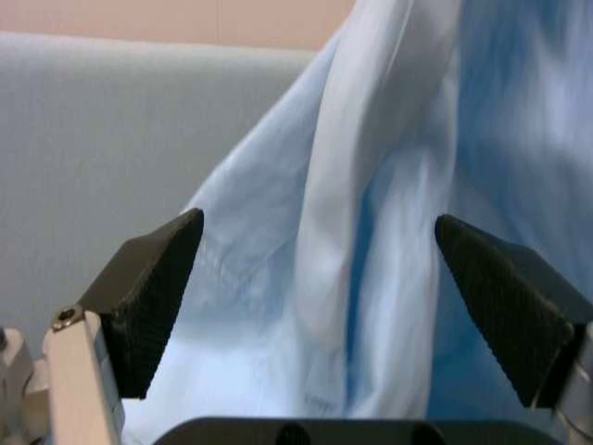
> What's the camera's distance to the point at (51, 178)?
43.5 centimeters
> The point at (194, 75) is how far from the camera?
48.7 centimeters
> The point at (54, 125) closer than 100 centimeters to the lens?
yes
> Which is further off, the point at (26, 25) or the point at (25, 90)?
the point at (26, 25)
